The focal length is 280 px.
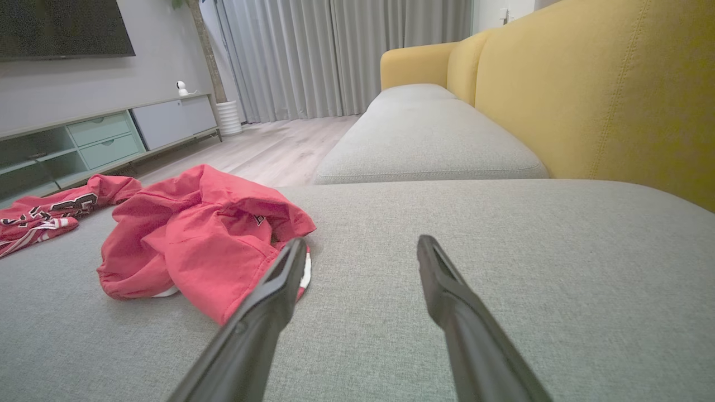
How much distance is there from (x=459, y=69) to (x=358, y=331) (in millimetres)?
2080

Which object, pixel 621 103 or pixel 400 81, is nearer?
pixel 621 103

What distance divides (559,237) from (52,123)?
2.433 m

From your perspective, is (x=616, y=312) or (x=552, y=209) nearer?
(x=616, y=312)

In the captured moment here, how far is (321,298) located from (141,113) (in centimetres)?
259.6

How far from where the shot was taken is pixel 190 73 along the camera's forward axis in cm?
293.6

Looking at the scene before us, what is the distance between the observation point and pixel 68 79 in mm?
1850

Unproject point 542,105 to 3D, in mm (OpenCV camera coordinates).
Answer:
(458, -293, 670)

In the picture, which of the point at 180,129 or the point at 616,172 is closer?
the point at 616,172

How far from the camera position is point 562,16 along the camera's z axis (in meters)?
0.604

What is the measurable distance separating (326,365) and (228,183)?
0.199 meters

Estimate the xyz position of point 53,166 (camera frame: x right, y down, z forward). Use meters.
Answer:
(-1.847, -0.346, 1.577)

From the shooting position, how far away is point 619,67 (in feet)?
1.434

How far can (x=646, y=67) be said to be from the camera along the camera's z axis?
0.412 metres

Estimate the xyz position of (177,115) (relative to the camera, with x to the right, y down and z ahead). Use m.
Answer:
(-1.591, -0.957, 2.386)

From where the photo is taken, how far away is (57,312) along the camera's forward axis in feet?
0.856

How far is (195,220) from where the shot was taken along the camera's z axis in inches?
9.76

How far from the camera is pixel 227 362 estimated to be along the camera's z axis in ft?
0.199

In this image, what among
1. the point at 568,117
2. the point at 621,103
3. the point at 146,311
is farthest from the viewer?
the point at 568,117

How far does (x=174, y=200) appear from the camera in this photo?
0.908 ft

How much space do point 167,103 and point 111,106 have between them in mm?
425

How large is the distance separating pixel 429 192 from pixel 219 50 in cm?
416.2

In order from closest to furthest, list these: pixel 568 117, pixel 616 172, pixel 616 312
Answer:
1. pixel 616 312
2. pixel 616 172
3. pixel 568 117
